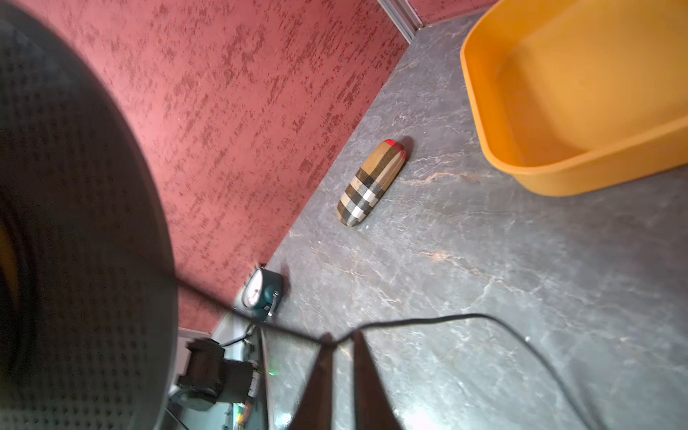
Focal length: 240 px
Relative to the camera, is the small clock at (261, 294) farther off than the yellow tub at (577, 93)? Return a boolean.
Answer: True
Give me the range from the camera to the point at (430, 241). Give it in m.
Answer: It's roughly 0.305 m from the lens.
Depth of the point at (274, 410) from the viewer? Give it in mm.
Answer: Roughly 397 mm from the viewpoint.
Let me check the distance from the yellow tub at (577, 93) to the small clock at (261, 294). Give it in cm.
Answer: The distance is about 55.2 cm.
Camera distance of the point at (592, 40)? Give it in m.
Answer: Its depth is about 0.250 m.
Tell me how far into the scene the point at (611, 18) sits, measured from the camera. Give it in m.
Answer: I'd say 0.245 m.
